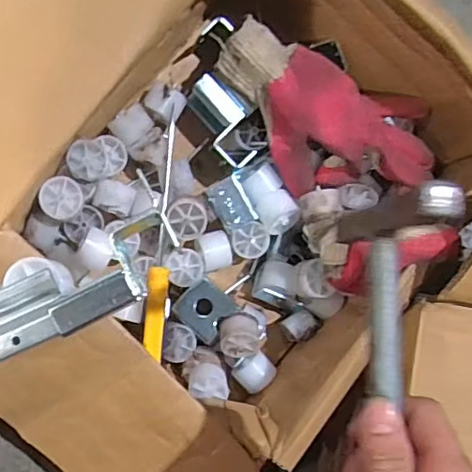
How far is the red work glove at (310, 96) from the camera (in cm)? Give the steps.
Endpoints: (231, 34), (419, 184)
True span: about 20.8 cm
Span in the image = sqrt((419 - 231)^2 + (184 - 34)^2) = 241 px
Focal length: about 530 px
Distance = focal length * true span / span in the image = 530 * 20.8 / 241 = 45.7 cm
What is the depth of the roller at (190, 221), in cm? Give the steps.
Endpoints: (188, 196), (188, 241)
True span: about 3.9 cm
Span in the image = 241 - 196 = 45 px
Distance = focal length * true span / span in the image = 530 * 3.9 / 45 = 45.9 cm
